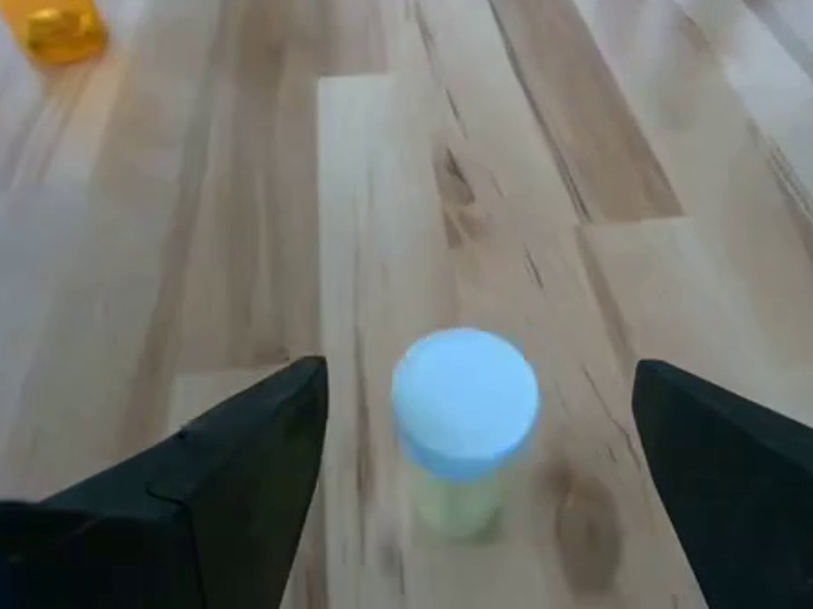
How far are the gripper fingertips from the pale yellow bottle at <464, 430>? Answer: 1.1 cm
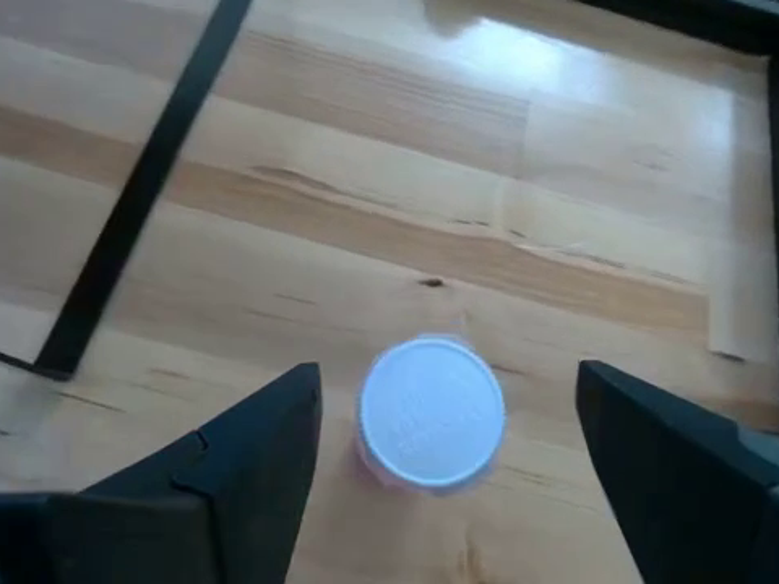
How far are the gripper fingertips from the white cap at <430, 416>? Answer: 1.7 cm
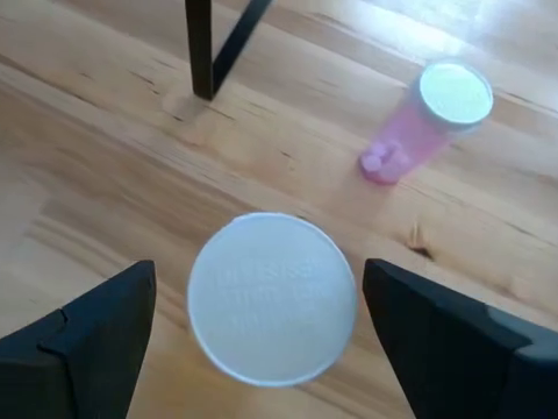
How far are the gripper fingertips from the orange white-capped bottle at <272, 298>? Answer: 1.6 cm
